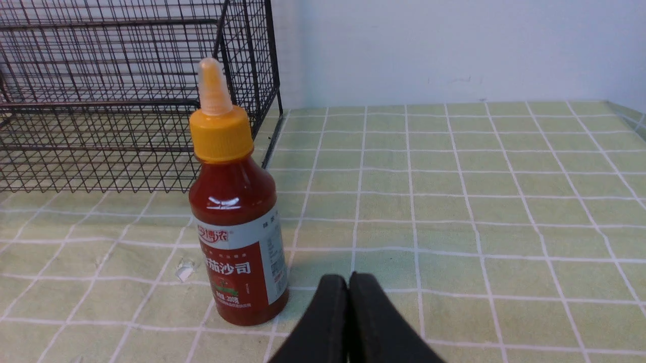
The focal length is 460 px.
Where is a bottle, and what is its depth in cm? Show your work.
Location: (232, 194)
Opposite edges: (190, 201), (273, 180)
Span in pixels = √((273 − 190)² + (201 − 180)²) = 86 px
Actual span ≈ 5.0 cm
Depth = focal length × actual span ÷ span in pixels = 460 × 5.0 ÷ 86 = 26.7 cm
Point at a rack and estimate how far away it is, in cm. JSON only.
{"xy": [119, 73], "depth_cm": 57.9}
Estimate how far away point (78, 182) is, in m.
0.477
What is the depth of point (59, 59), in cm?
57.8
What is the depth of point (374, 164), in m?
0.481
